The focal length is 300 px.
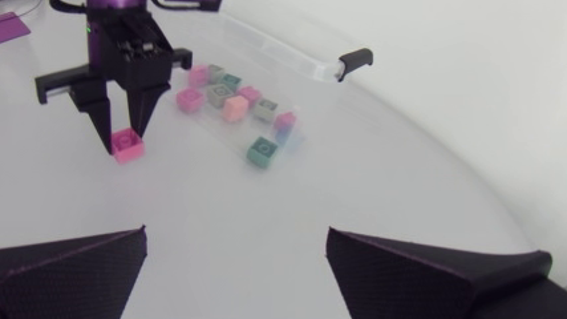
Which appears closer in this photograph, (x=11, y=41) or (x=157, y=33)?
(x=157, y=33)

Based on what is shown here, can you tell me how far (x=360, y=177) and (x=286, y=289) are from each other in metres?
0.237

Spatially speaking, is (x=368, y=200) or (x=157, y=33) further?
(x=368, y=200)

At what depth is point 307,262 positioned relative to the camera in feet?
1.058

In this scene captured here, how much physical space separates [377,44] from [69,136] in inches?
26.70

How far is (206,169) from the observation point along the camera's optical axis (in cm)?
37.1

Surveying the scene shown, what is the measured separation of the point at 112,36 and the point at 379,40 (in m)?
0.643

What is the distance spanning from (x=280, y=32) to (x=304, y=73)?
8.75 inches

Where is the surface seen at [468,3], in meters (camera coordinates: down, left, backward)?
(-0.341, -0.428, -0.518)

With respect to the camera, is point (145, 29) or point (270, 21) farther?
point (270, 21)

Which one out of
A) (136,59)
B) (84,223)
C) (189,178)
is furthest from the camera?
(189,178)

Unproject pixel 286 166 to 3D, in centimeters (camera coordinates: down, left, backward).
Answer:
(1.0, -0.4, -42.5)

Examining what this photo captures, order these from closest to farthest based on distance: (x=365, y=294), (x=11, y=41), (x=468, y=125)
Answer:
(x=365, y=294) → (x=11, y=41) → (x=468, y=125)

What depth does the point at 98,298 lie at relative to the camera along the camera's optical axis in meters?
0.062

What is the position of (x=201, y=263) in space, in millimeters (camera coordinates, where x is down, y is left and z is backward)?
(104, 79, -278)

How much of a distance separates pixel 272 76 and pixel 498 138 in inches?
24.36

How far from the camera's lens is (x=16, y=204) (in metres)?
0.230

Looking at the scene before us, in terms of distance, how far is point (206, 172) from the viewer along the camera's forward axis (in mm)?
368

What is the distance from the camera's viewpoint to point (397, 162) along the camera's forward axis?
54.2 cm

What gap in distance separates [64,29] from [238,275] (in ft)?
2.209

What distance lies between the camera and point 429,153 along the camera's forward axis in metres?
0.622

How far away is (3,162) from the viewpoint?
0.830ft

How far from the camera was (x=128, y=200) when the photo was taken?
29.7cm
